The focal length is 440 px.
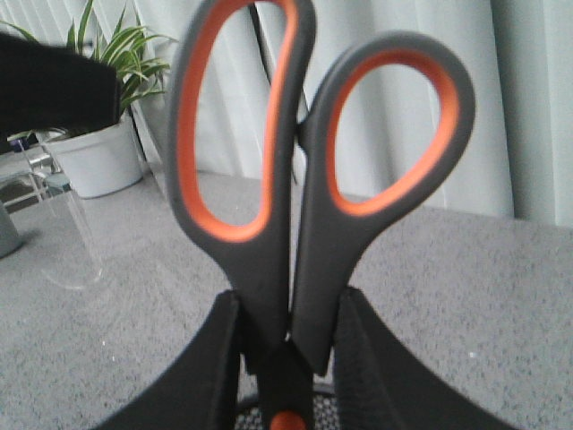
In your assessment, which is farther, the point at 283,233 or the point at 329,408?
the point at 329,408

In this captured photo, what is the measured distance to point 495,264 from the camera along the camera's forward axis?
1.283 ft

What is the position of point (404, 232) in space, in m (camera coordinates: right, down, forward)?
(0.126, 0.029, 0.483)

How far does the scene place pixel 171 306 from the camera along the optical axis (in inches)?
17.63

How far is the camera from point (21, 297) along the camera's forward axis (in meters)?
0.55

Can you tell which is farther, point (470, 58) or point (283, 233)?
point (470, 58)

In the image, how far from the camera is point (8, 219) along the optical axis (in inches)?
29.26

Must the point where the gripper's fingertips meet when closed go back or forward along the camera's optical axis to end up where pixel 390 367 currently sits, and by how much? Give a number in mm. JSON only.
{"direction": "back", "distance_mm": 41}

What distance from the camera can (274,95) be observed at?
0.383ft

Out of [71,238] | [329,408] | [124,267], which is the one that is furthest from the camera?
[71,238]

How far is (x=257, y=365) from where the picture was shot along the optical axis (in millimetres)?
117

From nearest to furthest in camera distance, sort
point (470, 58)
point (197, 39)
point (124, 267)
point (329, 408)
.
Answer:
point (197, 39) < point (329, 408) < point (470, 58) < point (124, 267)

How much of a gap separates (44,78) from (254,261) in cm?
10.2

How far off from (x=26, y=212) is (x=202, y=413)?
3.387ft

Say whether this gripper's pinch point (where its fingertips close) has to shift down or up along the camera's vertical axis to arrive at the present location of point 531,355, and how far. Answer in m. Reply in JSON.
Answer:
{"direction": "down", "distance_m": 0.066}

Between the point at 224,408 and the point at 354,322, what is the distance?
3.2 centimetres

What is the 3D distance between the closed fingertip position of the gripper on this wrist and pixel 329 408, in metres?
0.08

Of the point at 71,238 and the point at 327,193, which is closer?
the point at 327,193

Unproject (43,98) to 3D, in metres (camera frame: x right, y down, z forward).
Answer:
(-0.085, -0.037, 0.152)

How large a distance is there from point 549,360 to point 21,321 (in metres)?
0.51

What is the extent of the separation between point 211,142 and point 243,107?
0.16m

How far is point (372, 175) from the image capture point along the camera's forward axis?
0.59 meters

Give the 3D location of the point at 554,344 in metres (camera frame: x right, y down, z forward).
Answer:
(0.177, 0.093, 0.295)

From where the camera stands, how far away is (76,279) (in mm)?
566

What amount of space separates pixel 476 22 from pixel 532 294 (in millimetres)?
246

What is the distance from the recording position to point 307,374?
120 millimetres

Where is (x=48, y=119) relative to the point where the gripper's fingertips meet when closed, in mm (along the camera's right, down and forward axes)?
(-85, -62, 37)
